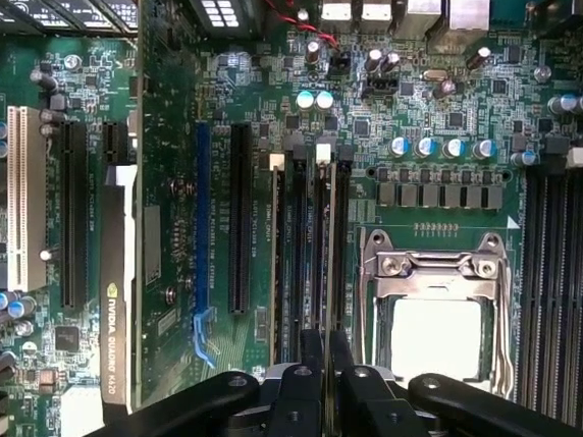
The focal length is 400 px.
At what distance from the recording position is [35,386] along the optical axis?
20.1 centimetres

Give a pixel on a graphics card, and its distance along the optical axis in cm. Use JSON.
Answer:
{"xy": [118, 276], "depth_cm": 12.9}

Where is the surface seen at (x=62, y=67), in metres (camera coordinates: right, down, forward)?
(-0.112, -0.074, 0.195)

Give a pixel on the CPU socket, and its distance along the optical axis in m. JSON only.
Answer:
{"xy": [436, 317], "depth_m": 0.192}

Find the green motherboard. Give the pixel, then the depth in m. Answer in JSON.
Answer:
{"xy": [458, 123], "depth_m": 0.194}

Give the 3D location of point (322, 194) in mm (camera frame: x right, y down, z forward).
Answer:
(15, -12, 190)

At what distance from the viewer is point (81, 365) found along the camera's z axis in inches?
7.91

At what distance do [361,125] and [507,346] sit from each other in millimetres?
129

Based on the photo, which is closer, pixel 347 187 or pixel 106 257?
pixel 106 257

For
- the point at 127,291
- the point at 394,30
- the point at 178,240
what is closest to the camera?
the point at 127,291

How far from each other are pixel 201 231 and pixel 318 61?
0.100m

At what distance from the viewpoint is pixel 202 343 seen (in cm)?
19.2

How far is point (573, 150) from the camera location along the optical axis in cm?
17.7

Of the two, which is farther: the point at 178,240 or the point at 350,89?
the point at 350,89

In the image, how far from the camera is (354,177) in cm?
19.5

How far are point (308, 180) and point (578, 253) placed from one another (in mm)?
137

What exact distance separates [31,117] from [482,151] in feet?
0.686

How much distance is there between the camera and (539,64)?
19.3 centimetres

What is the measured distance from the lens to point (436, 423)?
95mm

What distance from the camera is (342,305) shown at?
0.645ft
